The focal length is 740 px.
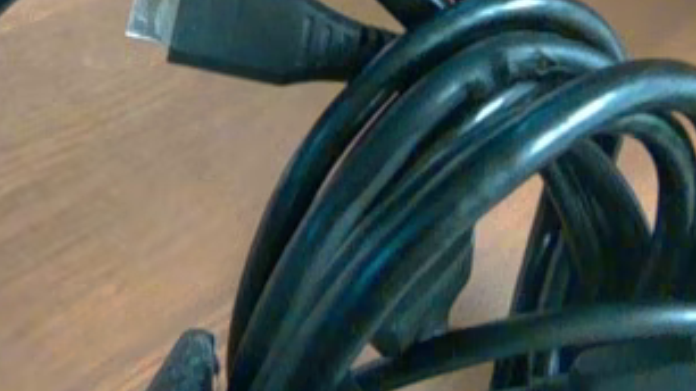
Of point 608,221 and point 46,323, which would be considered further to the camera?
point 46,323

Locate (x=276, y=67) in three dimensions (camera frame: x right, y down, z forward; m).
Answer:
(-0.012, -0.021, 0.118)

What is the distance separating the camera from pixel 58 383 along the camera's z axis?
14.81 inches

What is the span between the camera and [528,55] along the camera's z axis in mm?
101

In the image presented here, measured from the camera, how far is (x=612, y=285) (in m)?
0.133

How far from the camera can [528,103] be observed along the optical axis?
0.095 metres

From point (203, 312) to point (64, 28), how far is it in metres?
0.223

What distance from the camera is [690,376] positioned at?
11.6 centimetres

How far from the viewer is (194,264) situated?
0.429 metres

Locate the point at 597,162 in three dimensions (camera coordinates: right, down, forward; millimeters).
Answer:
(39, -6, 121)

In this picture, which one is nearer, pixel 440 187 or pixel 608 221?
pixel 440 187

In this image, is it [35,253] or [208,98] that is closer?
[35,253]

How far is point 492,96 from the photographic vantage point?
9.7 cm

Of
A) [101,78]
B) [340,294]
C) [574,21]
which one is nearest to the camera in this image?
[340,294]

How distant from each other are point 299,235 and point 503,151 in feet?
0.088

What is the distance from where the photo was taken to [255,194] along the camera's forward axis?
1.523ft

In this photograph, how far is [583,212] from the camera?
127 mm

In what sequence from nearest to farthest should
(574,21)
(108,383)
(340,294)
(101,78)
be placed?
(340,294), (574,21), (108,383), (101,78)

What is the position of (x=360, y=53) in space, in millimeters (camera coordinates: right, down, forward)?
(2, -23, 119)

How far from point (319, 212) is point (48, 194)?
37.2cm

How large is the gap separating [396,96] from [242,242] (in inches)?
13.88

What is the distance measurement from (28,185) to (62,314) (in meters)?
0.083
